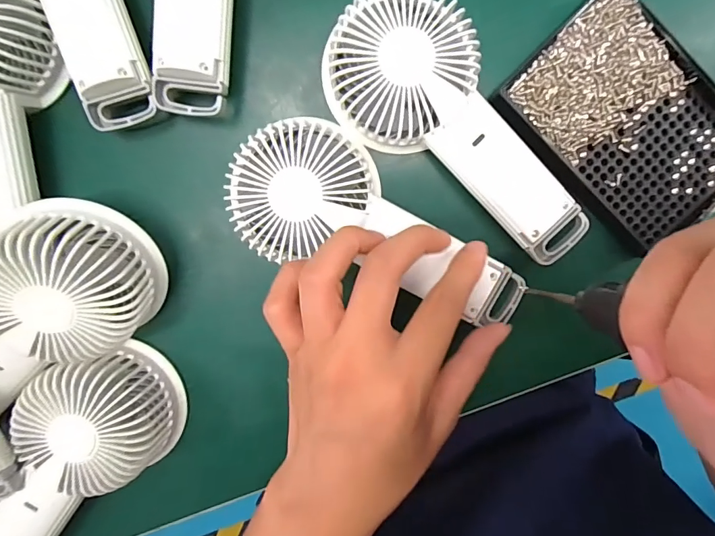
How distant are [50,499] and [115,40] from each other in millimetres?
263

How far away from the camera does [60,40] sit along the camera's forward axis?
236 mm

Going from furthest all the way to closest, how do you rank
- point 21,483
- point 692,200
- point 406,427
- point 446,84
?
point 21,483 > point 692,200 > point 446,84 > point 406,427

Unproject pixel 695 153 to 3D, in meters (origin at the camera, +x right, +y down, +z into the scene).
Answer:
(0.200, -0.067, 0.236)

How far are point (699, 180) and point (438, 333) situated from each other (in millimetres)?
192

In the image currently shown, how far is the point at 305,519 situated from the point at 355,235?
0.137 metres

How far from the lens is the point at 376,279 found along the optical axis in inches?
7.36

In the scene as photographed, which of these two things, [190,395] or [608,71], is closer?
[608,71]

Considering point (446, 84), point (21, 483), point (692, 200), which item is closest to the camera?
point (446, 84)

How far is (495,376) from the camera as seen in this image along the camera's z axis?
288 mm

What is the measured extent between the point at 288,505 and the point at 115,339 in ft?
0.421

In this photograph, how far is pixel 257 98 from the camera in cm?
25.9

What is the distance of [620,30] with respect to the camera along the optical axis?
0.218 meters

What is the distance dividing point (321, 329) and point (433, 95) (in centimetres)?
13.1

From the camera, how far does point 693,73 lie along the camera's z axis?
224 mm

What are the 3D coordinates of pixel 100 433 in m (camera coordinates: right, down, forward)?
(-0.141, 0.091, 0.252)

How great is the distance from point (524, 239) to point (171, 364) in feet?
0.769

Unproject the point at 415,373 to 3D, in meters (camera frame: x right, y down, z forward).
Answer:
(0.025, 0.044, 0.180)

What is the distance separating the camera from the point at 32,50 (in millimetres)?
240

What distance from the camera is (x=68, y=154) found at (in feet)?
0.875

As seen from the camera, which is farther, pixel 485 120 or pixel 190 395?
pixel 190 395

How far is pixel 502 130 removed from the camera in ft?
0.748

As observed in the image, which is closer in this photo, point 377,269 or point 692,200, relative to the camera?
point 377,269
